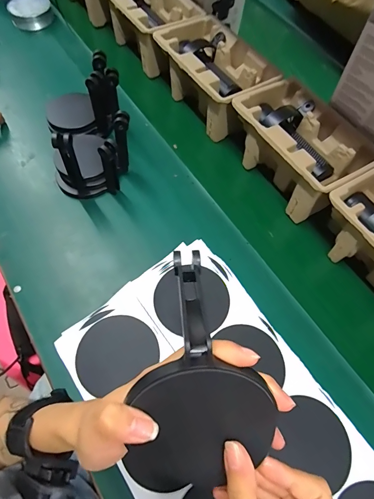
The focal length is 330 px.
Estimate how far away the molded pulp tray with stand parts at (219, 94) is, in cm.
64.4
